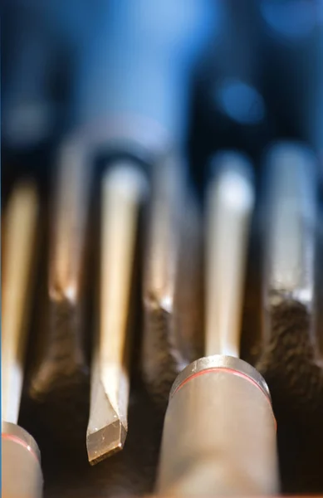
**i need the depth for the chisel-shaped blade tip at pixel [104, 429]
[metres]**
Looks like 0.115 m.

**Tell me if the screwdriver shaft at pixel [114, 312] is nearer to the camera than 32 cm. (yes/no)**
yes

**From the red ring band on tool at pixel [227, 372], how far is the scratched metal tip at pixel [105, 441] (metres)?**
Roughly 0.016 m.

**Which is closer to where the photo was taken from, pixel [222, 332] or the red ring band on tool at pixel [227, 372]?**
Pretty sure it's the red ring band on tool at pixel [227, 372].

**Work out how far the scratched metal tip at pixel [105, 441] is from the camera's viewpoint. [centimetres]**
I'd estimate 11.4 cm.

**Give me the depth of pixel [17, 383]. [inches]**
About 5.3 in.

